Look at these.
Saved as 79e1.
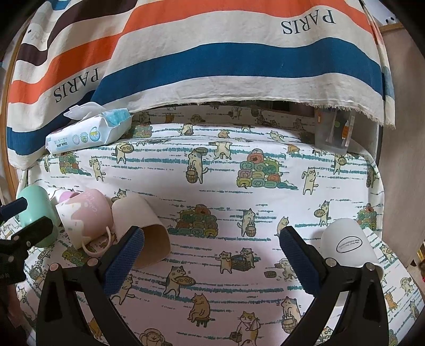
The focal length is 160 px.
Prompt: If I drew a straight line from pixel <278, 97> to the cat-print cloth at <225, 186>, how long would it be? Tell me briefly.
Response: Around 187 millimetres.

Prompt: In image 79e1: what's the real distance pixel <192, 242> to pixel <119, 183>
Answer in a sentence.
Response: I'd say 165 millimetres.

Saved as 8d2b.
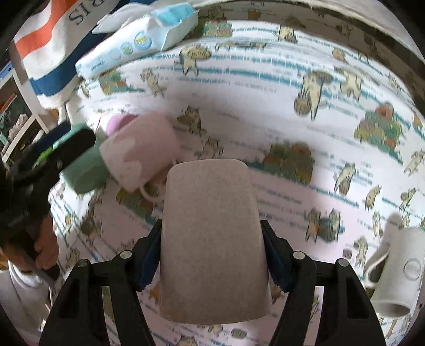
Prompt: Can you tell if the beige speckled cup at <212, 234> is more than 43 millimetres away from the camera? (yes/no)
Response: yes

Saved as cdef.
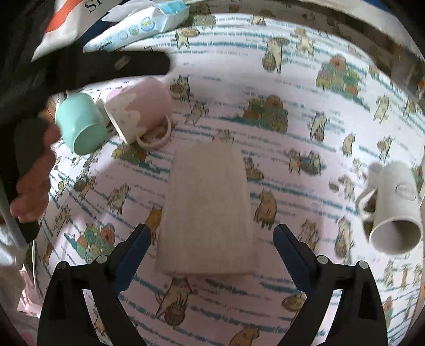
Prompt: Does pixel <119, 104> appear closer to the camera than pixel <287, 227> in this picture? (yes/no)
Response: no

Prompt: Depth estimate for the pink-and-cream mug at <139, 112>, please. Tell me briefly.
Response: Close to 194 millimetres.

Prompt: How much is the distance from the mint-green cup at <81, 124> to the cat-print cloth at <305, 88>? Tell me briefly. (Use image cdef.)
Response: About 340 millimetres apart.

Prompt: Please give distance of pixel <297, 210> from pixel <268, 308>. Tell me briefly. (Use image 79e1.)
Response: Roughly 182 millimetres.

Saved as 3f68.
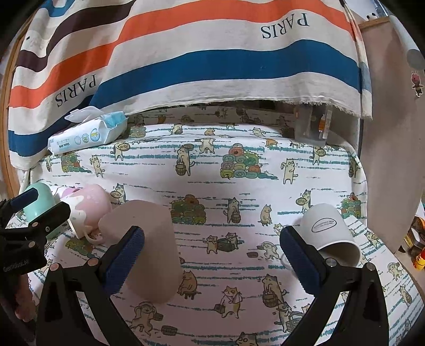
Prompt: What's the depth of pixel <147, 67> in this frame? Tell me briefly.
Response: Approximately 268 millimetres.

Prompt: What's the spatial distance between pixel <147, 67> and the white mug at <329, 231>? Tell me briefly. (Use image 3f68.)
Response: 429 millimetres or so.

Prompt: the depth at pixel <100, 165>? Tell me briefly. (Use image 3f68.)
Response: Roughly 280 millimetres.

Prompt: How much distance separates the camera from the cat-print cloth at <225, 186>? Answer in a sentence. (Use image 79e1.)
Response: It's 255 millimetres away.

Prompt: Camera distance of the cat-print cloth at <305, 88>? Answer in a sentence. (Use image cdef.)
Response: It's roughly 177 millimetres from the lens.

